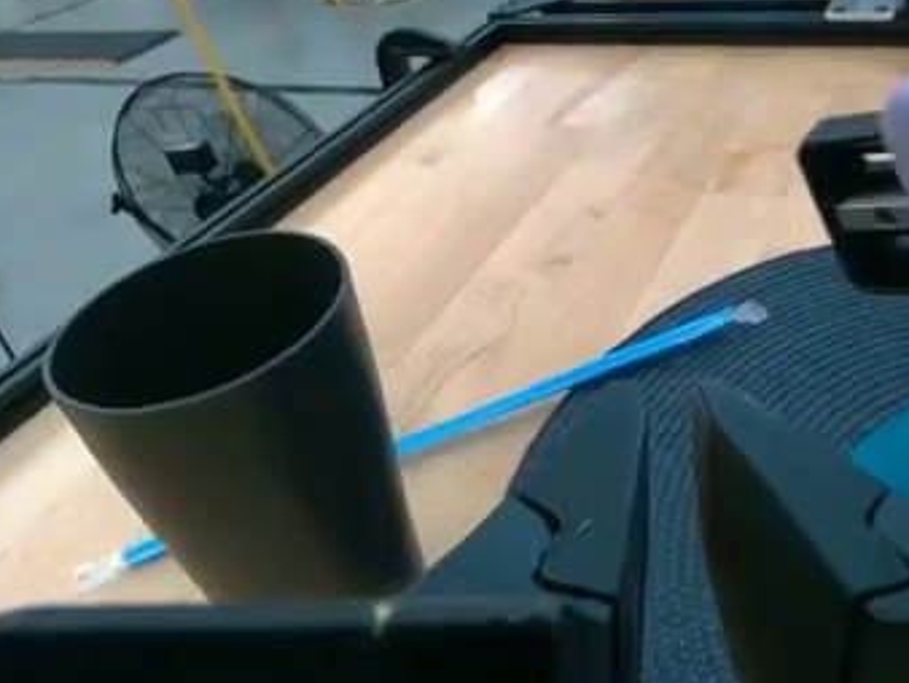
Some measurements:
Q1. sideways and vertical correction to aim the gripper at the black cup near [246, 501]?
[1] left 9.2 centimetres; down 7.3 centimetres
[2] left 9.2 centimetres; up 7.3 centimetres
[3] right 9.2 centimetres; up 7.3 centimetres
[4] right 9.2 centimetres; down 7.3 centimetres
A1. [1]

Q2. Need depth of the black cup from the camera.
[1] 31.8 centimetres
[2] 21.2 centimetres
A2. [2]

